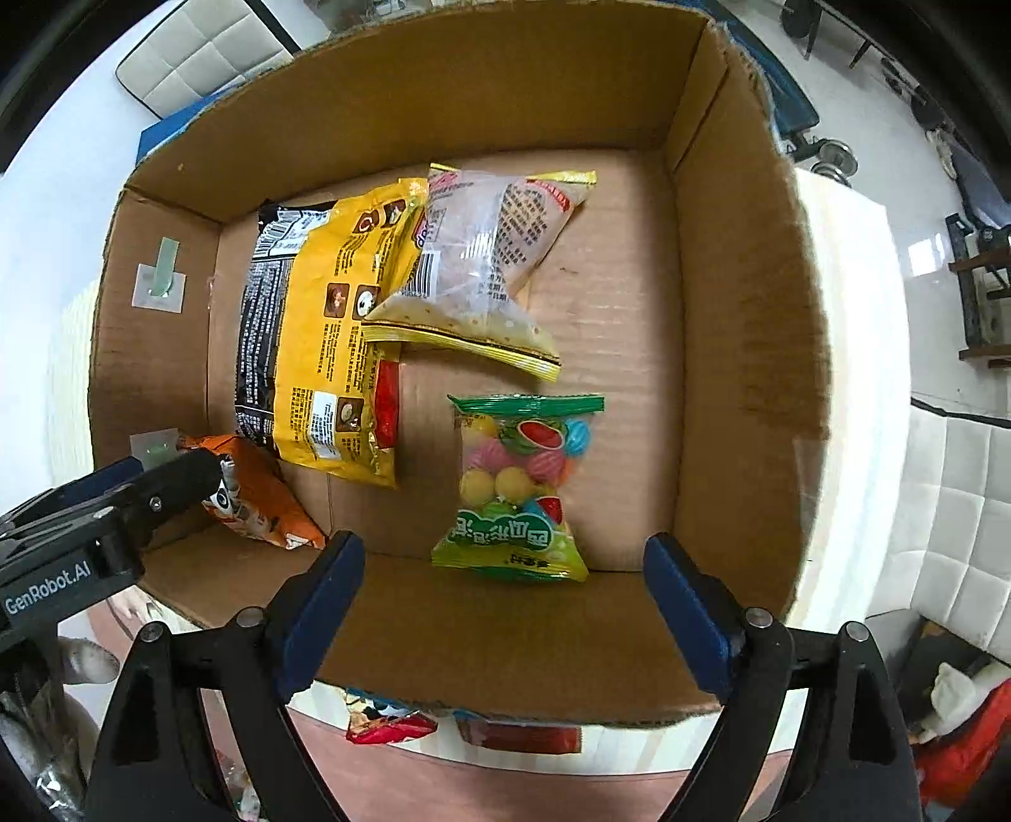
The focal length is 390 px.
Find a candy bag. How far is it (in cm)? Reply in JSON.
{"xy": [521, 452], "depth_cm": 16.9}
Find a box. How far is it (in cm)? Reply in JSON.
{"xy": [675, 298], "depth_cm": 17.9}
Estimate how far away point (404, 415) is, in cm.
20.9
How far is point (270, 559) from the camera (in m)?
0.19
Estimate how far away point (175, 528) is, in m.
0.20
